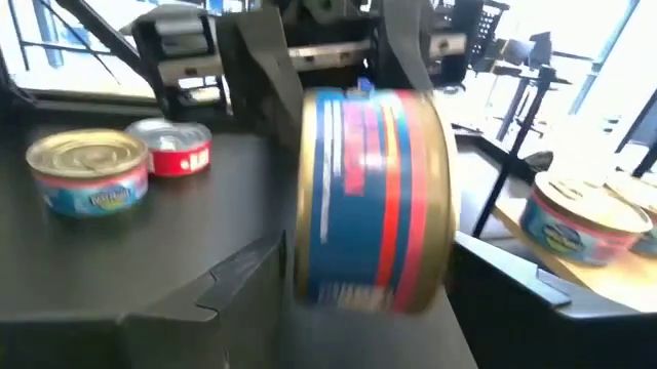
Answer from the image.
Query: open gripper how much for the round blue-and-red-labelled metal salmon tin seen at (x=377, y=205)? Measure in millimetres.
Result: Close to 44 millimetres.
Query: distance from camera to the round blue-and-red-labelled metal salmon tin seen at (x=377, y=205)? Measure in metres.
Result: Somewhere near 0.090 metres.
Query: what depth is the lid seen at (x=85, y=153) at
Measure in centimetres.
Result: That's 29.1 centimetres.
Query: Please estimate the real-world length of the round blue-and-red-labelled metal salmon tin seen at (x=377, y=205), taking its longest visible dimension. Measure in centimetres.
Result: Somewhere around 7.0 centimetres.
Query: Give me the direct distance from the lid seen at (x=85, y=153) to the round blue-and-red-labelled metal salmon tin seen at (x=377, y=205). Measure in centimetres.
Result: I'd say 30.8 centimetres.
